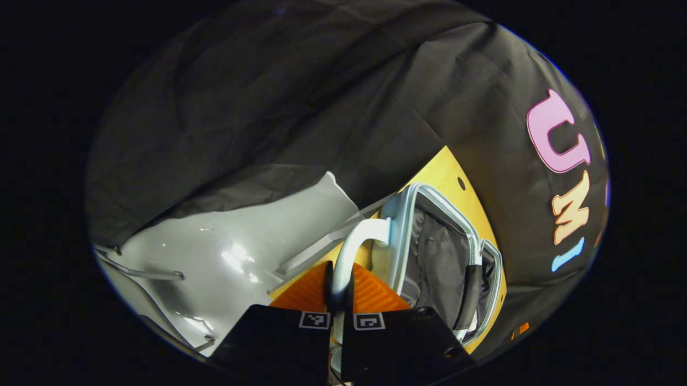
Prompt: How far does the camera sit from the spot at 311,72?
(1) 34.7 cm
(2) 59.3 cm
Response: 1

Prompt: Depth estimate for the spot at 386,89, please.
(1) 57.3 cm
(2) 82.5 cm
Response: 1

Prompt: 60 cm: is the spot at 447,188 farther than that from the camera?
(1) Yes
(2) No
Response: 2

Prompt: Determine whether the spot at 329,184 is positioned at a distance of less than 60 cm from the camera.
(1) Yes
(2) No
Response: 2

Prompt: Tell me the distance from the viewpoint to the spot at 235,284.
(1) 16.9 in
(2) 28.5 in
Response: 2

